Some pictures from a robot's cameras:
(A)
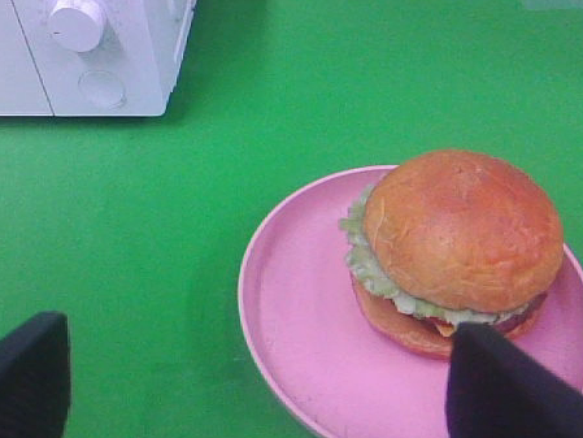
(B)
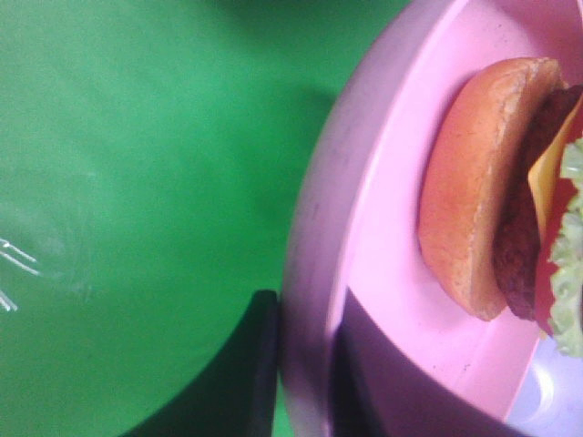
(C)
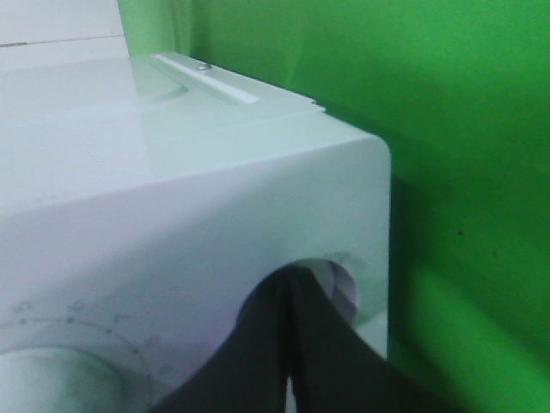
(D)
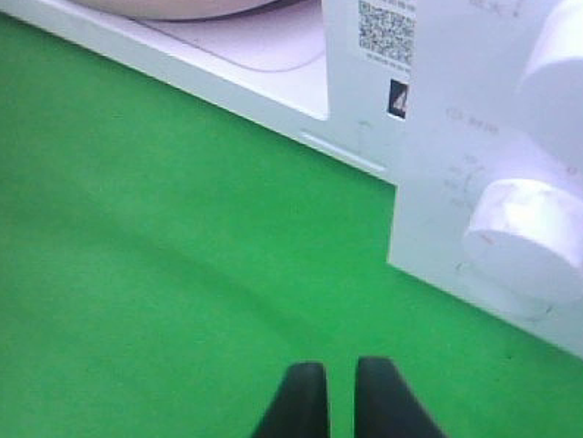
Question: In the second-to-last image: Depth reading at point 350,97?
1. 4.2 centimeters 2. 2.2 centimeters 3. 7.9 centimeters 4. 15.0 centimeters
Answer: 4

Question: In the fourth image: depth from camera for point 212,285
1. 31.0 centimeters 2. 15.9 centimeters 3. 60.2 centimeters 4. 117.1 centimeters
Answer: 1

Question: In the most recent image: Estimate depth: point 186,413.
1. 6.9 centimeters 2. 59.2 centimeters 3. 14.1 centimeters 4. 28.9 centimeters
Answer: 4

